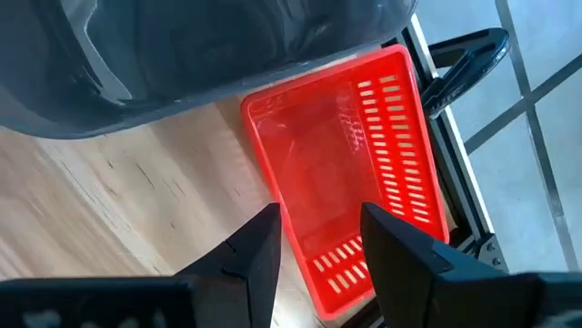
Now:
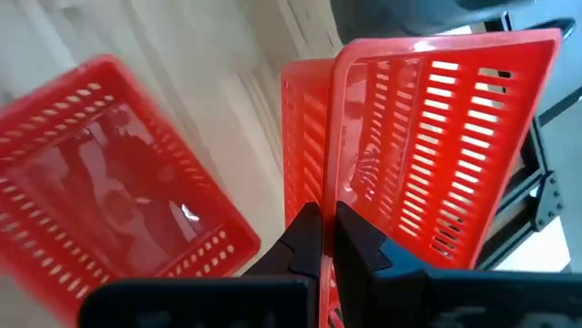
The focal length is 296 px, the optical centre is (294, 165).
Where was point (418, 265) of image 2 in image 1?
on the gripper
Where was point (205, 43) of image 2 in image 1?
out of view
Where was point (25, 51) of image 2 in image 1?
out of view
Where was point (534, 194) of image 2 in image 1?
hidden
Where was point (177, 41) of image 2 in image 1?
out of view
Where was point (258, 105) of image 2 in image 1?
out of view
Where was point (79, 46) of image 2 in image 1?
out of view
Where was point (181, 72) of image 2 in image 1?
out of view
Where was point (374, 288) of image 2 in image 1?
on the gripper
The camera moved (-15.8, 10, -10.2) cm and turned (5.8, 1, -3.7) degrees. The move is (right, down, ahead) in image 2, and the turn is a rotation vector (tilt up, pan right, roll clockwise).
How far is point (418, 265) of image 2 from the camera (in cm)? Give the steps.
Match in image 1: it moves with the camera, so can't triangulate
Estimated depth ≈ 6.3 cm
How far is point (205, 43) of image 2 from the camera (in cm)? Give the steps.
Match in image 1: out of view, so can't triangulate
Estimated depth ≈ 24.3 cm
